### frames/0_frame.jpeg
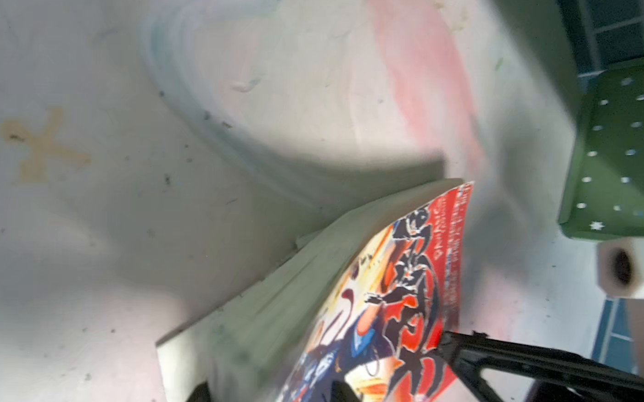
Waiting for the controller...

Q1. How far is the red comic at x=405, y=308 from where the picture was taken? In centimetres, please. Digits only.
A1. 18.7

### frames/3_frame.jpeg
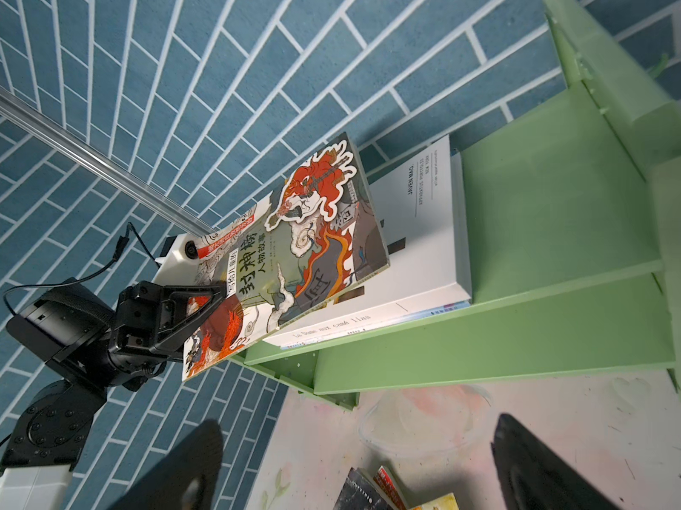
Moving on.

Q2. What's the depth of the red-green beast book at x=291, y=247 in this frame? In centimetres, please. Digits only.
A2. 25.9

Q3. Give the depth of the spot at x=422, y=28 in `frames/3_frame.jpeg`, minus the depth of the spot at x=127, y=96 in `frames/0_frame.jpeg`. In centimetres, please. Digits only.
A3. 17.9

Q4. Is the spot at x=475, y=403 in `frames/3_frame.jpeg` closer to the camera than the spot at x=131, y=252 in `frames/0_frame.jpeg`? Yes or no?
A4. No.

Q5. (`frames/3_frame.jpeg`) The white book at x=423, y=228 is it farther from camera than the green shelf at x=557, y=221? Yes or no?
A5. Yes.

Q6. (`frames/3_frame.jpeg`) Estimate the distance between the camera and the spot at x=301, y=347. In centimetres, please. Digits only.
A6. 36.3

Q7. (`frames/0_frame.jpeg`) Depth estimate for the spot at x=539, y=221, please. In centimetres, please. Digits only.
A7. 38.3

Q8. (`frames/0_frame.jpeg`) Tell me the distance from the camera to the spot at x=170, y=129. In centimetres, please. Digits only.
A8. 11.0

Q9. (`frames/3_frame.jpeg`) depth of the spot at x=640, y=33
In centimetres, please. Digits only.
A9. 23.6

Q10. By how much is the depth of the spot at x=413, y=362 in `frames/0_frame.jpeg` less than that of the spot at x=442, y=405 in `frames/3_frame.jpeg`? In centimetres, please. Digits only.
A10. 27.5

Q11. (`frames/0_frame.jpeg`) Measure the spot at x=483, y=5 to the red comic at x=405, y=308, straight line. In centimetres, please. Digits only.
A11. 22.0

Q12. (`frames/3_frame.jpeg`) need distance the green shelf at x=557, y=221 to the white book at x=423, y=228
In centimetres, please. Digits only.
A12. 9.9

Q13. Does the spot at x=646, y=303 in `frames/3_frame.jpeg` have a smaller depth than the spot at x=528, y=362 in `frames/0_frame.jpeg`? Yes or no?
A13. No.

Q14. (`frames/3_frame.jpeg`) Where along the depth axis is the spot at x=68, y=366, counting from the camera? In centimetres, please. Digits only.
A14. 29.1

